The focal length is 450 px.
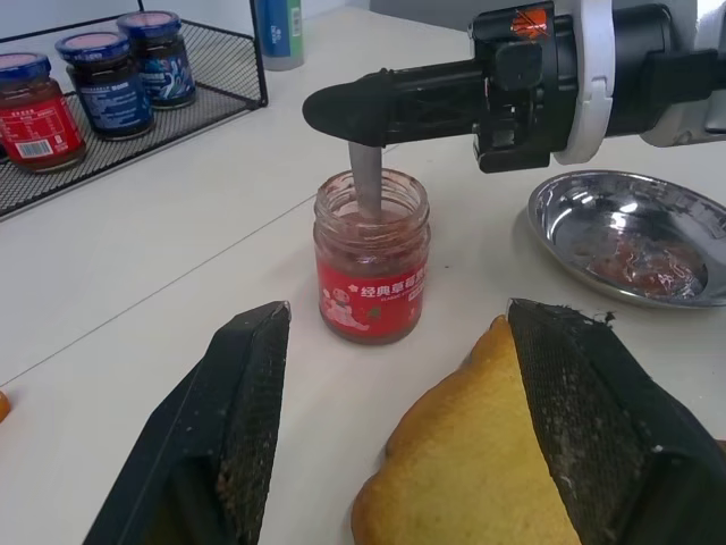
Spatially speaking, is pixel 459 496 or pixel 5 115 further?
pixel 5 115

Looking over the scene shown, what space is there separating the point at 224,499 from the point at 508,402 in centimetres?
15.6

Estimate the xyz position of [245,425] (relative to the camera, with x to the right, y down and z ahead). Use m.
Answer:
(-0.018, 0.022, 0.067)

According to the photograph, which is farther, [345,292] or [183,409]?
[345,292]

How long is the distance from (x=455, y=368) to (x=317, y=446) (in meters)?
0.080

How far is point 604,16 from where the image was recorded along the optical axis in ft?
0.507

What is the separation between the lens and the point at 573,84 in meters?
0.165

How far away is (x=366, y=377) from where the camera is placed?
0.227 metres

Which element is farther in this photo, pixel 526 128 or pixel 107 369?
pixel 107 369

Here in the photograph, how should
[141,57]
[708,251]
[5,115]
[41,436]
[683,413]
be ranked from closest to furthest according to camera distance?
[683,413]
[41,436]
[708,251]
[5,115]
[141,57]

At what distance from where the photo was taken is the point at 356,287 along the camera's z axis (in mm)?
209

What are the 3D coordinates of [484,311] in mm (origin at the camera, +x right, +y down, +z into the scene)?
(70, 21, 260)

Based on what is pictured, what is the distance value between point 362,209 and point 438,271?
0.308 ft

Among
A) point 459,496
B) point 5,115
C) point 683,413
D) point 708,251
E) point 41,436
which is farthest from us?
point 5,115

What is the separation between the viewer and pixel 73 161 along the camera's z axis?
1.230ft

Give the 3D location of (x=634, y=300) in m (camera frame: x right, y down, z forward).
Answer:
(0.155, 0.014, 0.254)

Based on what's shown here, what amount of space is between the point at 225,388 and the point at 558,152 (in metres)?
0.177

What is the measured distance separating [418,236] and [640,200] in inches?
8.32

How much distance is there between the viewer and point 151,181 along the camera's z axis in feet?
1.201

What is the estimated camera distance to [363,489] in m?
0.167

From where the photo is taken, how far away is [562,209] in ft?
1.033

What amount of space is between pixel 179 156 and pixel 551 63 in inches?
12.96

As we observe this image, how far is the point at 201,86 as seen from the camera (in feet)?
1.684
